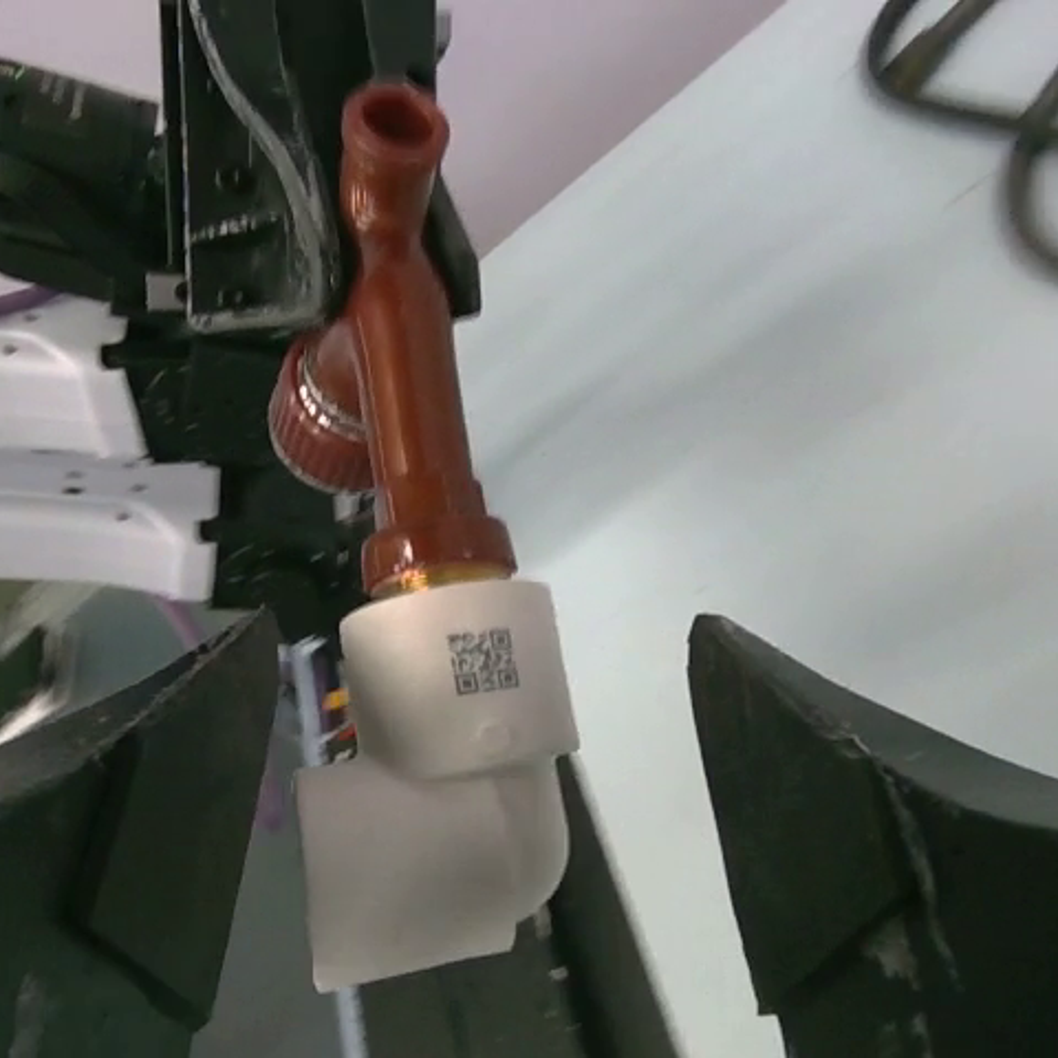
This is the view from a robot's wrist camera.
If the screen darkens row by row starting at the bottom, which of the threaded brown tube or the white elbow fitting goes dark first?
the white elbow fitting

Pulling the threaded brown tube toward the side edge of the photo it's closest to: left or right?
left

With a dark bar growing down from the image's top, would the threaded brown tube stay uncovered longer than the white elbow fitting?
no

